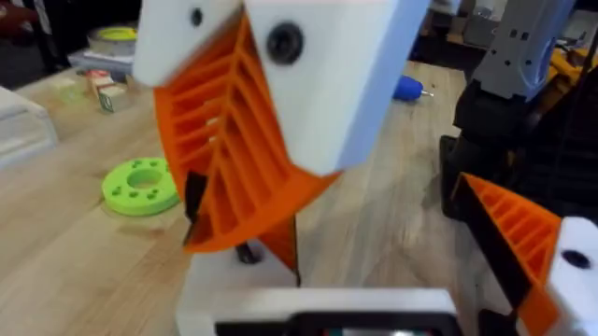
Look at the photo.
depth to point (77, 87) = 21.5 inches.
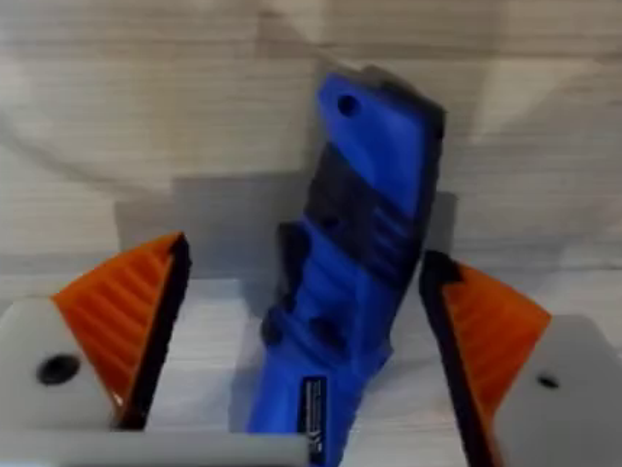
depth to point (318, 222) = 7.4 inches.
